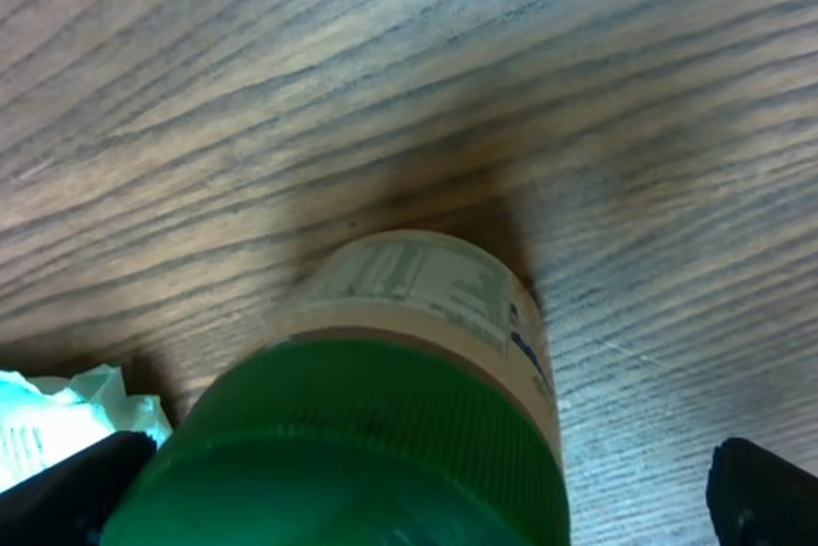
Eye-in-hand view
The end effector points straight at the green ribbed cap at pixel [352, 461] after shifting 0.9 cm to the left and 2.2 cm up.
